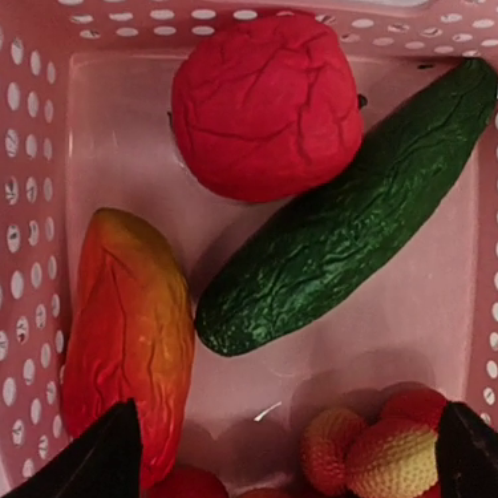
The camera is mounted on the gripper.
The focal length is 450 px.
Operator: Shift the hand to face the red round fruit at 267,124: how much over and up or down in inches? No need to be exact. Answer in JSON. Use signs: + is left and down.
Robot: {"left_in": 0, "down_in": -2}
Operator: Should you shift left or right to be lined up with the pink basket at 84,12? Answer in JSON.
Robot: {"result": "left"}
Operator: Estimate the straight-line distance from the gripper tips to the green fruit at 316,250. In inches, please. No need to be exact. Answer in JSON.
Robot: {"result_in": 3}
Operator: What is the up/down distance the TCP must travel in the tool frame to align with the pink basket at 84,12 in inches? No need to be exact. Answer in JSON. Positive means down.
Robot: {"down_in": -3}
